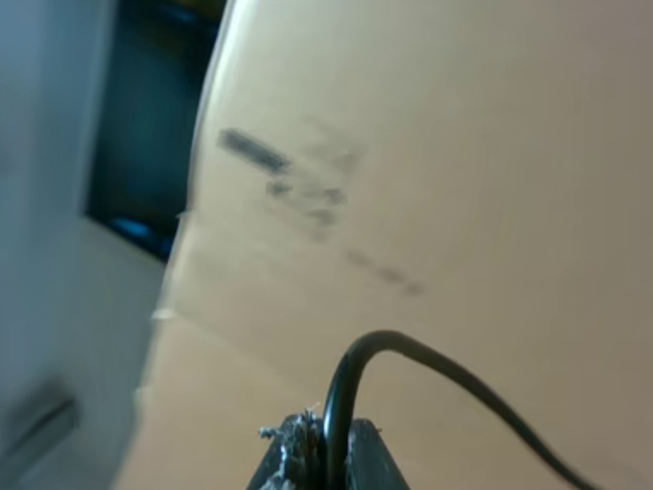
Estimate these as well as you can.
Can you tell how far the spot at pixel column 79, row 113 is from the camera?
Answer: Roughly 221.5 centimetres
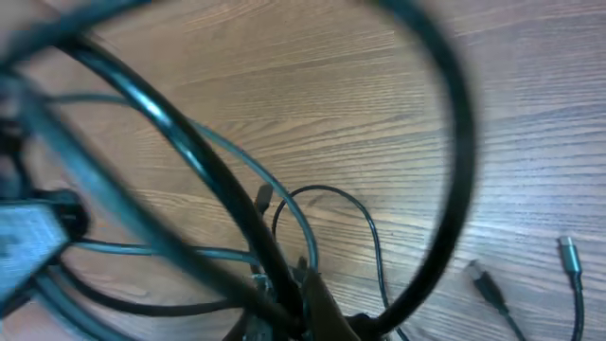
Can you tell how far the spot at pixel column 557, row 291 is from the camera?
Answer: Roughly 26.2 centimetres
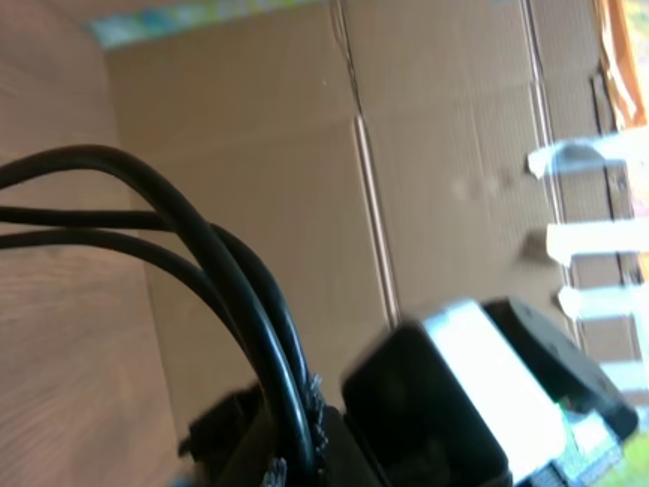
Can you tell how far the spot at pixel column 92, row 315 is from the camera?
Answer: Roughly 68.1 centimetres
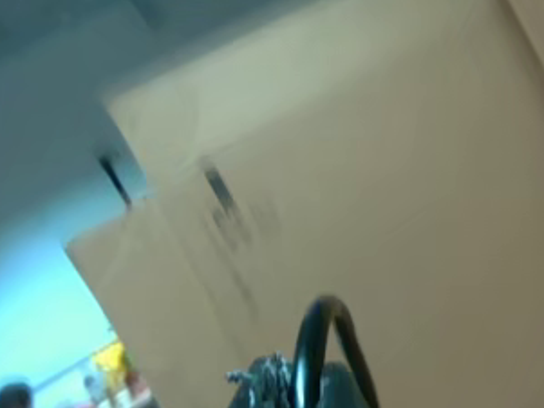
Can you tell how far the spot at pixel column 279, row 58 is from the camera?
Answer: Roughly 96.5 centimetres
